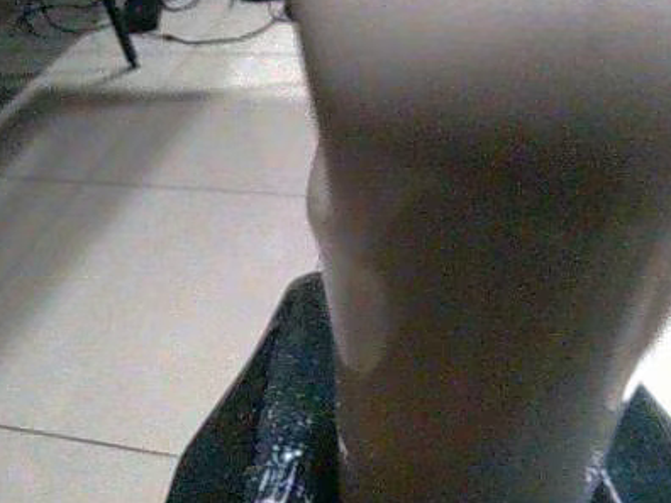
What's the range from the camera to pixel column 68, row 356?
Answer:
38.3 in.
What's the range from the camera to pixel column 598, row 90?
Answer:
2.0 in.
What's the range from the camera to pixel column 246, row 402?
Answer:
2.5 in.
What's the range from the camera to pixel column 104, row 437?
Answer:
34.6 in.
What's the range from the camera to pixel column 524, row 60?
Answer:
2.0 in.
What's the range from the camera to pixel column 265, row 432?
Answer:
2.4 in.
